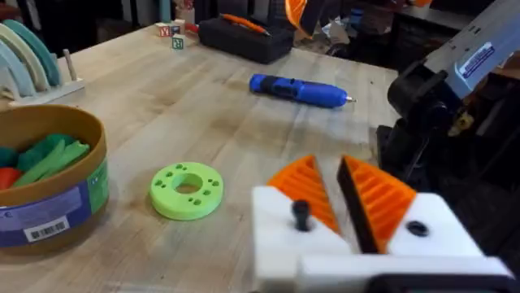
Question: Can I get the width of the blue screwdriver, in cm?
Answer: 4.7 cm

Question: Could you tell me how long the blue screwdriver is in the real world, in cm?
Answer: 24.0 cm

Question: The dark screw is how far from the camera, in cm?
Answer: 10.7 cm

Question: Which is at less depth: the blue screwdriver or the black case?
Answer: the blue screwdriver

